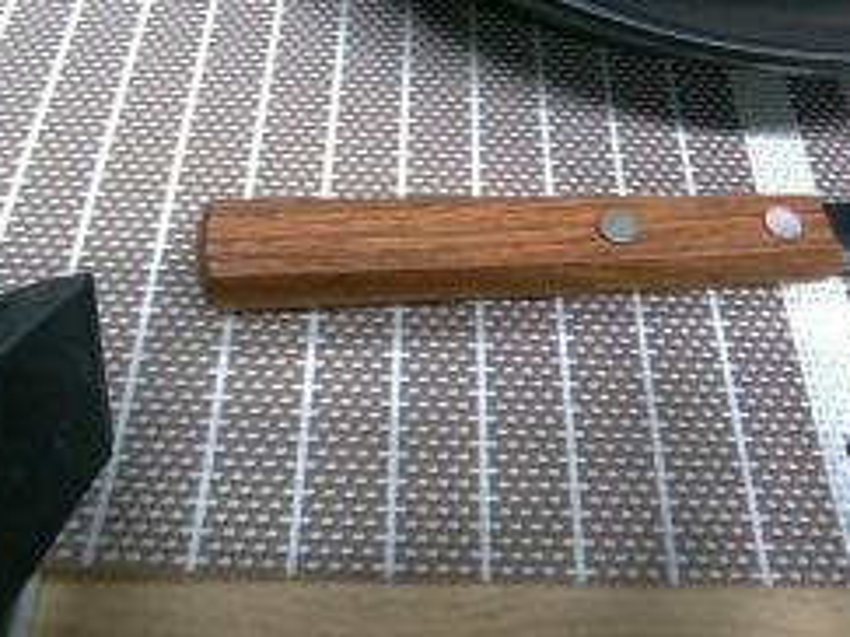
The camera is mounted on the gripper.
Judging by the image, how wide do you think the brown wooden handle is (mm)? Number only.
15
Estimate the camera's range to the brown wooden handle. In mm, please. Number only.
109
